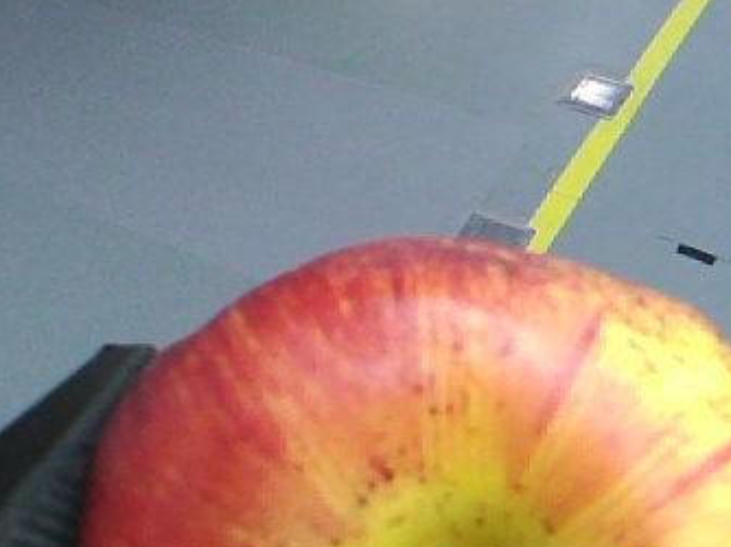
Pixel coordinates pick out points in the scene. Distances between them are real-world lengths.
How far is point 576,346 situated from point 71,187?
198.6 cm

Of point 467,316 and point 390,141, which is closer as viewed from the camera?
point 467,316

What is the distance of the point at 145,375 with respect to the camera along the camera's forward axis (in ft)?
0.355

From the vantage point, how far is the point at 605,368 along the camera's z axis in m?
0.097

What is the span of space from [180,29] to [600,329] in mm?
2328

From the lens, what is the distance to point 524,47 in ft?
7.044

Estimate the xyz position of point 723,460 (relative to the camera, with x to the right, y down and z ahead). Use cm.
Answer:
(3.2, 1.7, 9.6)

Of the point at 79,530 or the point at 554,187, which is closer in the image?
the point at 79,530

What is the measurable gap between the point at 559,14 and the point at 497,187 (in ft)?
1.831

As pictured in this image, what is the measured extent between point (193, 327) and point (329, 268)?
1.645m

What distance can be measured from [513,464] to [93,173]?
200.2 centimetres

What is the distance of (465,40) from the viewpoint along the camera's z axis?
7.178ft

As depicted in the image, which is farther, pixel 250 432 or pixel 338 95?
pixel 338 95

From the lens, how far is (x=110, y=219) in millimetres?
1926

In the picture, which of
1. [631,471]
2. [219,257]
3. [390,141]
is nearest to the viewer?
[631,471]

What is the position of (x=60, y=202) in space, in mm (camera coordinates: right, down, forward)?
(-541, -130, 1973)

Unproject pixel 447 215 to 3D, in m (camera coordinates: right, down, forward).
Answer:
(0.139, -0.098, 1.838)

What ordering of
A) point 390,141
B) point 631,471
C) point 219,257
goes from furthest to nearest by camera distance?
point 390,141, point 219,257, point 631,471

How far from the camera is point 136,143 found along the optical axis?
2.067 meters

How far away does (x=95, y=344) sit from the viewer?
1.713 meters

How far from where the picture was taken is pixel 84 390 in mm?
108

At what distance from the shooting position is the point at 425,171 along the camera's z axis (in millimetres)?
1922
